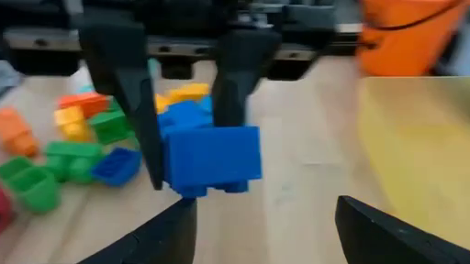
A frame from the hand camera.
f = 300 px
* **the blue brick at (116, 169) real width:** 0.047 meters
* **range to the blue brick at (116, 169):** 0.314 meters
